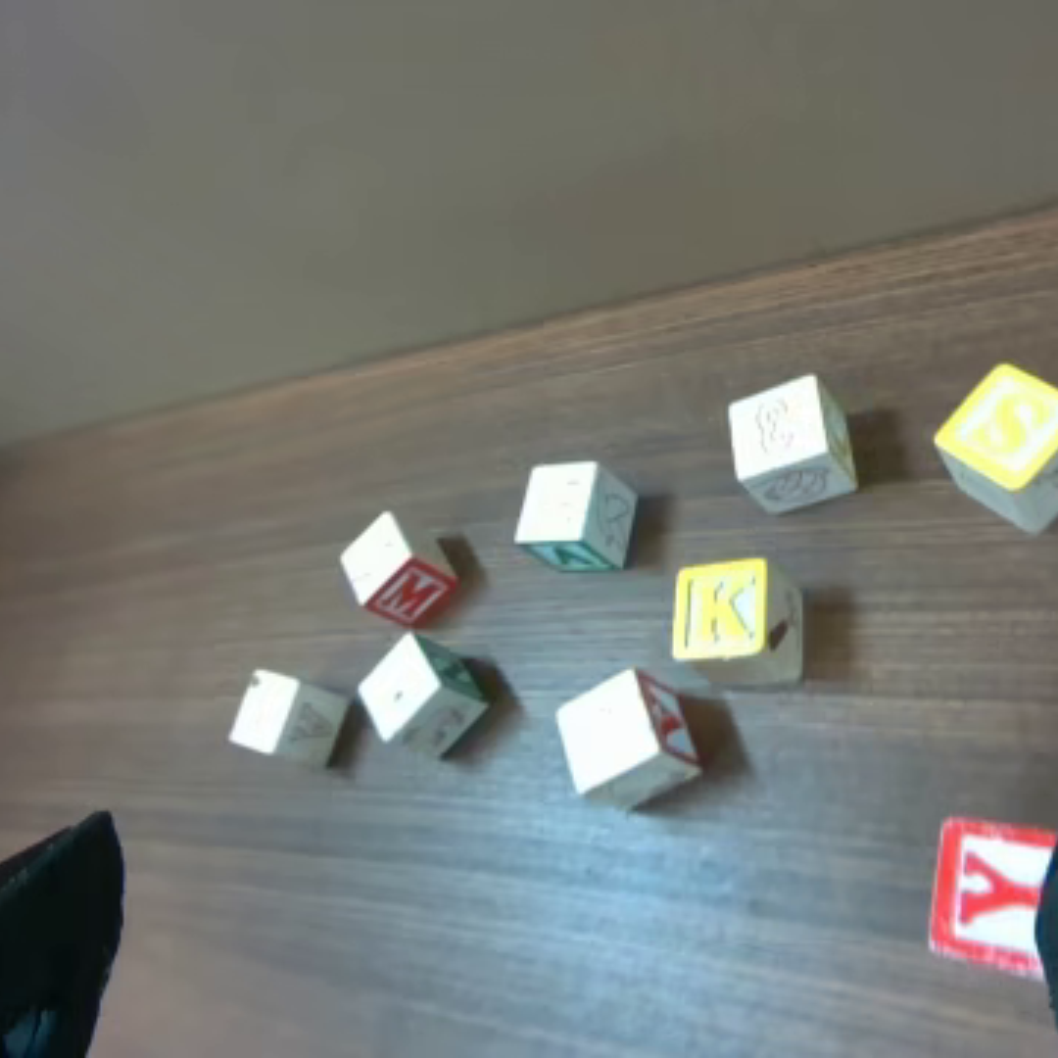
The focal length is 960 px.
Tell me if the pale wooden cube located at (424, 700) is wider than 6 cm. Write 1 for yes and 0 for no.
Answer: 0
Is the plain-faced cube located at (633, 762) more than 8 cm in width? Write 1 for yes and 0 for no.
Answer: 0
Who's farther from the camera here, the plain-faced cube located at (633, 762) or the pale wooden cube located at (424, 700)?
Answer: The pale wooden cube is more distant.
